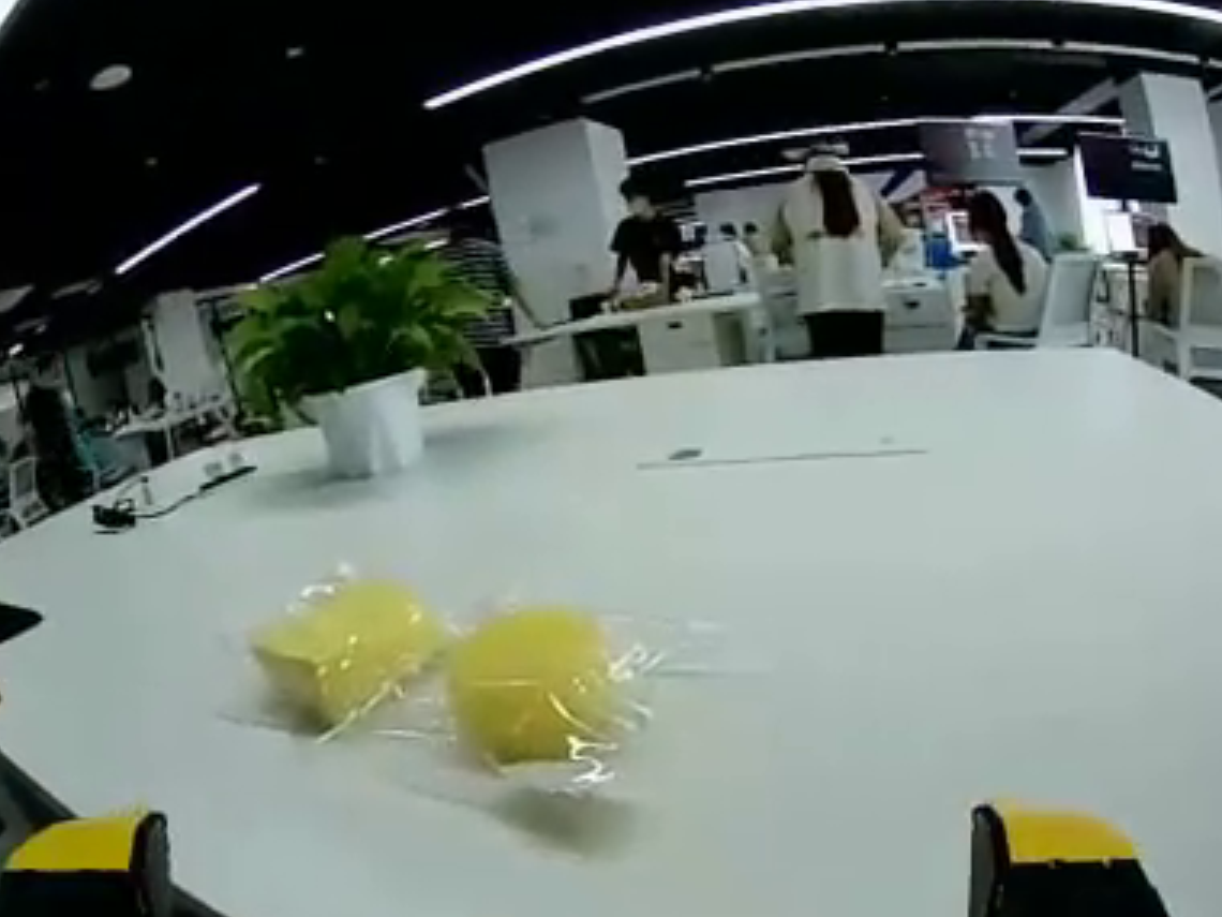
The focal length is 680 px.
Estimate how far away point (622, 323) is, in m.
3.406
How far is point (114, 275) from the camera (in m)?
4.894
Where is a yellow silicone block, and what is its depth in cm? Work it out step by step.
Location: (535, 693)
Edges: (450, 693), (610, 677)
Size in pixels = √((610 - 450)² + (693 - 677)²) = 161 px
Actual size ≈ 7.2 cm
Distance = focal length × actual size / size in pixels = 680 × 7.2 / 161 = 30.4 cm
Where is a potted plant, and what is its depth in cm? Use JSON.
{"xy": [348, 339], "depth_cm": 81.9}
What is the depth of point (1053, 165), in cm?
475.7
